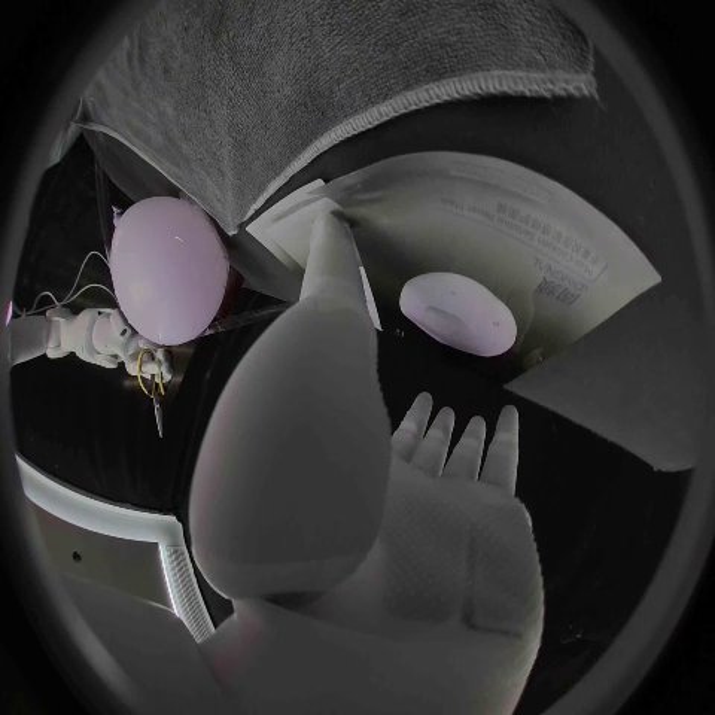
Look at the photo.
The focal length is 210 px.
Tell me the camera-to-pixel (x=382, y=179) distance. 80 mm
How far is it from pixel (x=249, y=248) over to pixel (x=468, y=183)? 274 mm
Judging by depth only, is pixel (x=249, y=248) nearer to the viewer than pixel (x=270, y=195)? nope
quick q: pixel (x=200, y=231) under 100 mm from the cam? nope
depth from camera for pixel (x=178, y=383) 1075 mm
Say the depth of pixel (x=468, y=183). 61 mm
